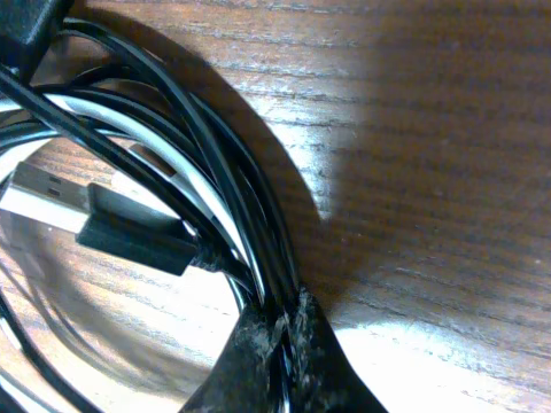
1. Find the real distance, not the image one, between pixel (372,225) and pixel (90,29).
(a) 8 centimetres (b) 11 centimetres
a
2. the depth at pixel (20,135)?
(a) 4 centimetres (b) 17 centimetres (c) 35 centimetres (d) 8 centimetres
d
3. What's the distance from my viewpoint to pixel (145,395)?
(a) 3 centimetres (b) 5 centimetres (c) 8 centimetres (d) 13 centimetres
d
